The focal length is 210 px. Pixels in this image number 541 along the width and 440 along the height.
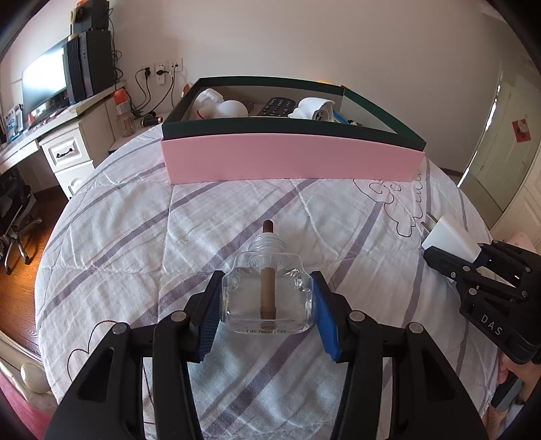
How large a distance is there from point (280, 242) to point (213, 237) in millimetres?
46

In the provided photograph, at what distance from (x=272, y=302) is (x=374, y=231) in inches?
4.23

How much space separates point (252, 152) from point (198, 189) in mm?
56

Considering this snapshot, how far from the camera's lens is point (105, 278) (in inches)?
4.14

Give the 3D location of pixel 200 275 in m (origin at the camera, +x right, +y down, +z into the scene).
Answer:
(-0.039, 0.032, 0.118)

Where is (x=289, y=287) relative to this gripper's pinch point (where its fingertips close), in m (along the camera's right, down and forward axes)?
(0.013, 0.000, -0.022)

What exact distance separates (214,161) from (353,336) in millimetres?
161

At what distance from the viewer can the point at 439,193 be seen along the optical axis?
0.679 feet

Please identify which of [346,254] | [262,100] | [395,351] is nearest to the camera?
[395,351]

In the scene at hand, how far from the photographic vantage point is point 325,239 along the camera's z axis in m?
0.146

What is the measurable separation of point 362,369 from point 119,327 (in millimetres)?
91

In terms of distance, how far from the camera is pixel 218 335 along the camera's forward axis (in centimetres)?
9.5

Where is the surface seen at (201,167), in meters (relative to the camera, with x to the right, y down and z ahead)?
(-0.056, -0.048, 0.171)

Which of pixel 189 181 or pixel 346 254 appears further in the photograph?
pixel 189 181

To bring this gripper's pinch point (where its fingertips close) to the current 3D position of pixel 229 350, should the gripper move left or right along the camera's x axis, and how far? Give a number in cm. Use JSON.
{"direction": "left", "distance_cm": 1.8}

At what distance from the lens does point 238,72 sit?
0.982 metres

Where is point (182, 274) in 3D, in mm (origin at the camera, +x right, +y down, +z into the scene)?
(-51, 31, 118)

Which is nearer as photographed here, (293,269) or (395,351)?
(395,351)

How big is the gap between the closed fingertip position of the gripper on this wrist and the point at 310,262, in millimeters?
30

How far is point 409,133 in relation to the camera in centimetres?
20.1

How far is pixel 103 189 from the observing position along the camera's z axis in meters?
0.162

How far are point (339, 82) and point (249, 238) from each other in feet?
4.706

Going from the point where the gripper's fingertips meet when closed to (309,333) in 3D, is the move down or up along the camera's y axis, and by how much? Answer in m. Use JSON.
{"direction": "down", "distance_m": 0.025}

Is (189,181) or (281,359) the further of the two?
(189,181)

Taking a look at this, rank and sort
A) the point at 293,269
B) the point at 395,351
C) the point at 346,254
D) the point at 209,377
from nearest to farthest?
the point at 395,351, the point at 209,377, the point at 293,269, the point at 346,254

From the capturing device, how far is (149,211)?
150 mm

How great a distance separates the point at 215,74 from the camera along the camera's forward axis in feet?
3.161
